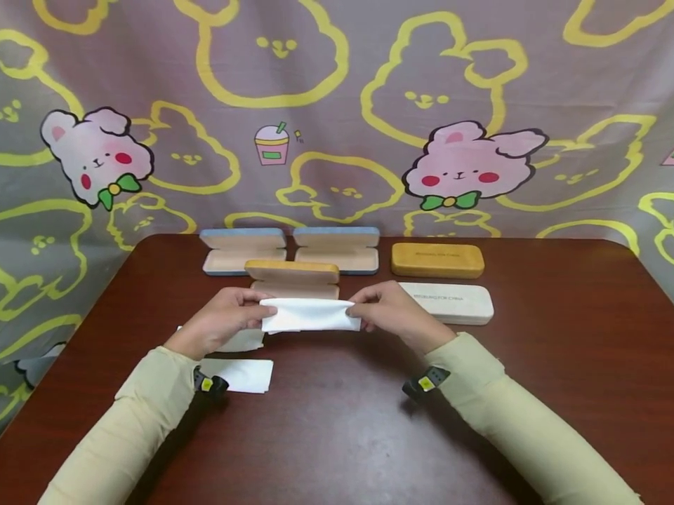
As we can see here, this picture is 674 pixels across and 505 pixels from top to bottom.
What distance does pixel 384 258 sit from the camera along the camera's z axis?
68.1 cm

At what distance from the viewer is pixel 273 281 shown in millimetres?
598

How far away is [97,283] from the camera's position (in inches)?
23.47

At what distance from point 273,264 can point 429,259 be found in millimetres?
274

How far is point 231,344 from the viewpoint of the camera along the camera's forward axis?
0.52 meters

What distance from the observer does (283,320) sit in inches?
18.91

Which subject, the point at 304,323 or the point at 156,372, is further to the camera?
the point at 304,323

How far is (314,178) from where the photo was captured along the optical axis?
1.934 feet

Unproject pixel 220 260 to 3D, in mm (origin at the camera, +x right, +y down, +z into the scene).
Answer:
(-232, 16, 646)

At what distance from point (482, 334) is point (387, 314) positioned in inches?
7.88

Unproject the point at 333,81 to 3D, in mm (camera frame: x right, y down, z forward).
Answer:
(-5, -248, 432)

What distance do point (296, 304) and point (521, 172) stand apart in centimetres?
41.2

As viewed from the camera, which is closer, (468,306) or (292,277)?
(468,306)

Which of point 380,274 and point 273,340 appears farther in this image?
point 380,274

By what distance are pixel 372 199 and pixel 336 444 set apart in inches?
17.15

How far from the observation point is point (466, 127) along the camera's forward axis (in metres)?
0.48

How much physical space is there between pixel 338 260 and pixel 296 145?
0.26m

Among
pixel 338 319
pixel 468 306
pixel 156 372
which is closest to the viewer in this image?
pixel 156 372

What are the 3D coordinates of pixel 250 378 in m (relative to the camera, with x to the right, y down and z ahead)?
(-0.129, 0.208, 0.488)

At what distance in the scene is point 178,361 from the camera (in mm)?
376

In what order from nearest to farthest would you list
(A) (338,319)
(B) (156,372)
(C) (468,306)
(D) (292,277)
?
(B) (156,372), (A) (338,319), (C) (468,306), (D) (292,277)

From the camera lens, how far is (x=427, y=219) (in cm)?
65.3

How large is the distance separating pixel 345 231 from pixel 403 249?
0.12 m
